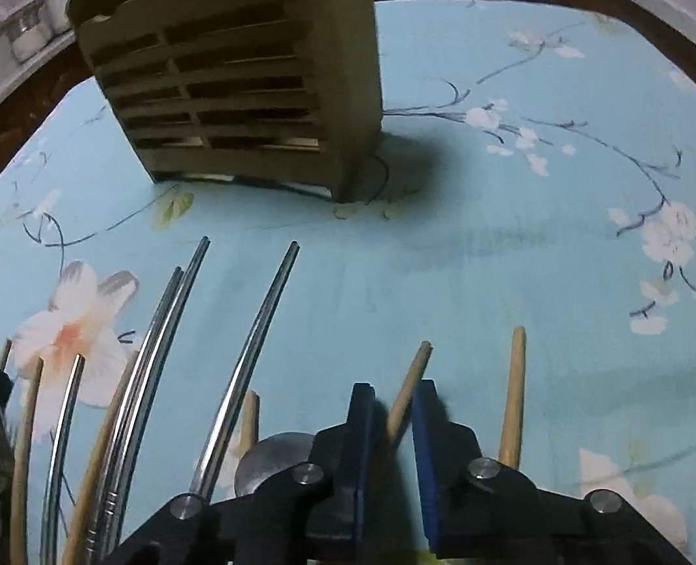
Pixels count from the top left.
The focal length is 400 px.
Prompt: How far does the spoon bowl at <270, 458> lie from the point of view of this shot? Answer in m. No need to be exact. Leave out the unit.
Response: 0.12

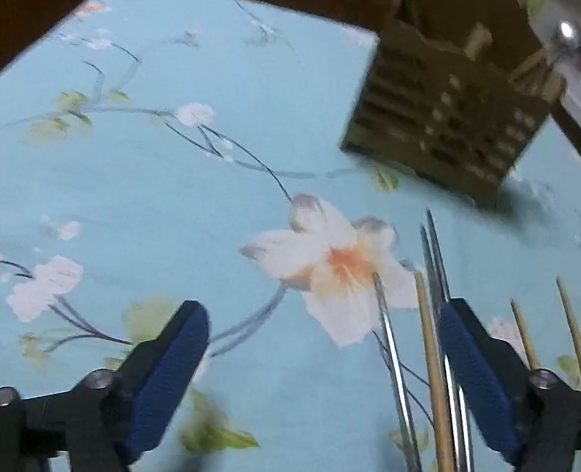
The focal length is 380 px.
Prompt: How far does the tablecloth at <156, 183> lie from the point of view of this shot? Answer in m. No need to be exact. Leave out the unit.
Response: 0.23

